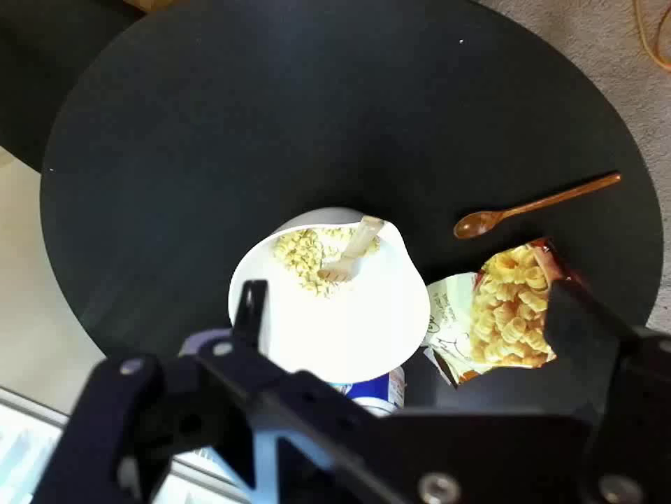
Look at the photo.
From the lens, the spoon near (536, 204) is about 29.5 inches away.
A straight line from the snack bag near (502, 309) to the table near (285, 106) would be 18.0 inches long.
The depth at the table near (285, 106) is 28.3 inches.
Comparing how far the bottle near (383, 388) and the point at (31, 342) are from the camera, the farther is the point at (31, 342).
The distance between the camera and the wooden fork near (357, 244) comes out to 31.6 inches.
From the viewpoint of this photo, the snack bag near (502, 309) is 32.4 inches away.
